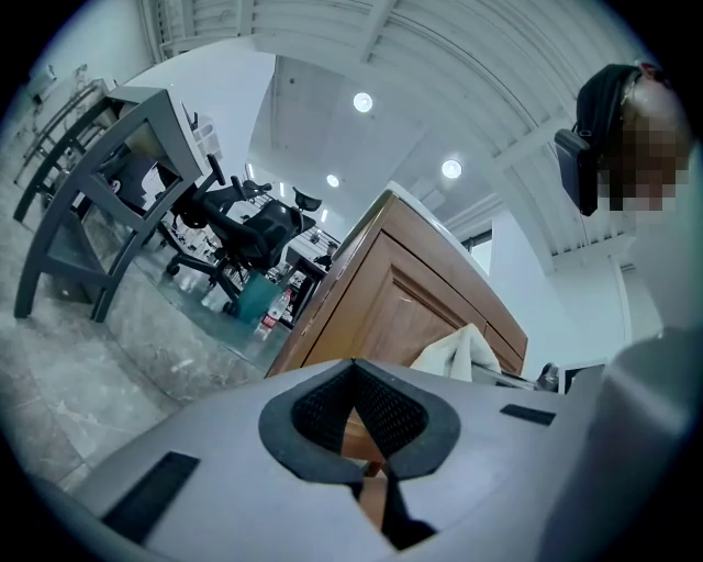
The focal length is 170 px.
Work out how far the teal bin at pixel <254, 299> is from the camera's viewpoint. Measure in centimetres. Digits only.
92.3
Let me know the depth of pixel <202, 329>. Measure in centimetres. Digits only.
43.1
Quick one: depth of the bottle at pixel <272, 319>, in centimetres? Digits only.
98.3
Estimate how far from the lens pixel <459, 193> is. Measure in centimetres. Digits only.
451.4
